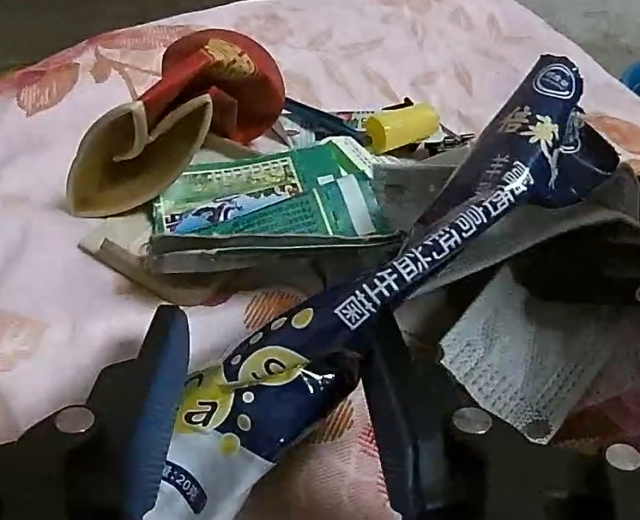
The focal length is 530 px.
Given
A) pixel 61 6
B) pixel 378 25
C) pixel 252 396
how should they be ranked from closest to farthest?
pixel 252 396
pixel 378 25
pixel 61 6

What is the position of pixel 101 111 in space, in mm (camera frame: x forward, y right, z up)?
(210, -95, 63)

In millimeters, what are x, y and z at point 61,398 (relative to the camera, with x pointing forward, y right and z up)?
(124, -66, -38)

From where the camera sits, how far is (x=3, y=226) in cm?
15.5

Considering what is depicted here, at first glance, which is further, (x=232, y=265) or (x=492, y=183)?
(x=232, y=265)

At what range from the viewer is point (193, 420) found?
4.08 inches

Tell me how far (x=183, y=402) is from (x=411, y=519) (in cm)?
5.5

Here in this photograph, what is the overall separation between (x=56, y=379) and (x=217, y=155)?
3.87 inches

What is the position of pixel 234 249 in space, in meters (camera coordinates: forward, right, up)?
(0.142, -0.023, 0.003)

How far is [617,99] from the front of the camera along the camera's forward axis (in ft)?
0.884

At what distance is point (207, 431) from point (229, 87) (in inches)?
4.29

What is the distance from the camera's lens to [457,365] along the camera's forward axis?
0.413 ft

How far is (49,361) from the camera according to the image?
0.129 m

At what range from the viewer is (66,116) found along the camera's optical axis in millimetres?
205

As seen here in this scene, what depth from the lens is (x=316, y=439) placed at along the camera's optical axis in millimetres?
128

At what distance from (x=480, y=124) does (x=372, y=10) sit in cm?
10.4

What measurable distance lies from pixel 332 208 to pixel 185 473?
0.089m

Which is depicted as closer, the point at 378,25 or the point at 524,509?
the point at 524,509

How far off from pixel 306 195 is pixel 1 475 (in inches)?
4.77

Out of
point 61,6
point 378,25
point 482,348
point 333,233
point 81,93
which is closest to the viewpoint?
point 482,348

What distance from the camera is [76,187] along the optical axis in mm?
154

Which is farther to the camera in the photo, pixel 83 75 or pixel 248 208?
pixel 83 75

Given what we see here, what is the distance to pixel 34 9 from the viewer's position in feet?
2.963
